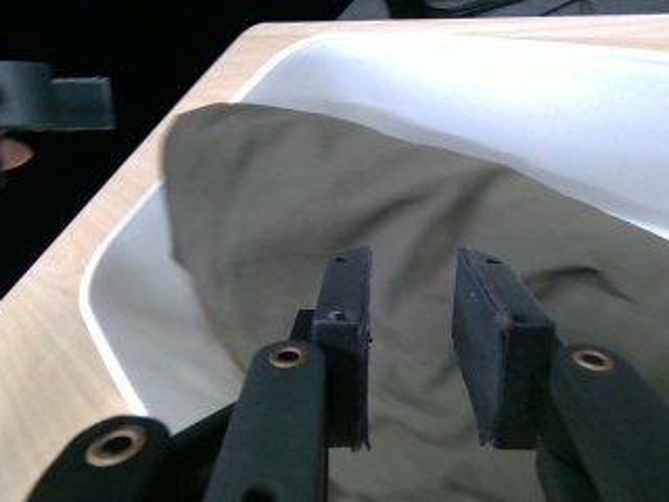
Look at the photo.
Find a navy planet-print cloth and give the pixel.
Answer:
No navy planet-print cloth in view, so I can't say.
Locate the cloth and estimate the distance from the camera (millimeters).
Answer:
(343, 197), 211 mm
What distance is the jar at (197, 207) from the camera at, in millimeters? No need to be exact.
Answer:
I can't see the jar here.
